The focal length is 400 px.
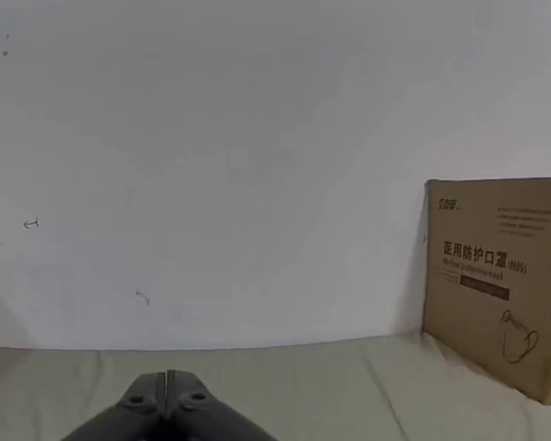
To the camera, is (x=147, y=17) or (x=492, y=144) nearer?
(x=147, y=17)

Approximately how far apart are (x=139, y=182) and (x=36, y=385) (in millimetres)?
622

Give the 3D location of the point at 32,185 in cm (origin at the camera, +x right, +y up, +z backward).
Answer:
(-69.4, 10.1, -99.2)

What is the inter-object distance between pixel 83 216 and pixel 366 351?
0.914 metres

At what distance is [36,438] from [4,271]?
0.611 metres

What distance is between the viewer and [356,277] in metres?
1.260

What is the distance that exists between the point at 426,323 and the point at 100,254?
1.078 m

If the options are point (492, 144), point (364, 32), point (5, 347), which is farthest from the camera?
point (492, 144)

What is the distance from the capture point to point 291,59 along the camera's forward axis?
116.9 centimetres

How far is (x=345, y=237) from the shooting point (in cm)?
124.3

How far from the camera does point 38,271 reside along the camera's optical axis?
39.78 inches

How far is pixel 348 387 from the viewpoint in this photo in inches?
35.71

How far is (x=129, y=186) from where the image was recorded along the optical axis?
1067mm

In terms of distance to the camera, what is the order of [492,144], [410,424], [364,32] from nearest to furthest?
[410,424] → [364,32] → [492,144]

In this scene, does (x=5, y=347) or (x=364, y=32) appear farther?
(x=364, y=32)

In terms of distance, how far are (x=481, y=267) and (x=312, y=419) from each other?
0.630 meters

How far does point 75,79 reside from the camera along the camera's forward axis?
100.5cm

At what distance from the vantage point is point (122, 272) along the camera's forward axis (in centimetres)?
107.6

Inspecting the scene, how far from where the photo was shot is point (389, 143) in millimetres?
1267

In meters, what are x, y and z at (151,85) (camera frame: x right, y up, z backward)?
(-0.345, 0.396, -1.065)

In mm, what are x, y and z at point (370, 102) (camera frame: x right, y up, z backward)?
(320, 369, -1243)

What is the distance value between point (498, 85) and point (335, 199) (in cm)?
85.3

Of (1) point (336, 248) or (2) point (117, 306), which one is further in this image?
(1) point (336, 248)
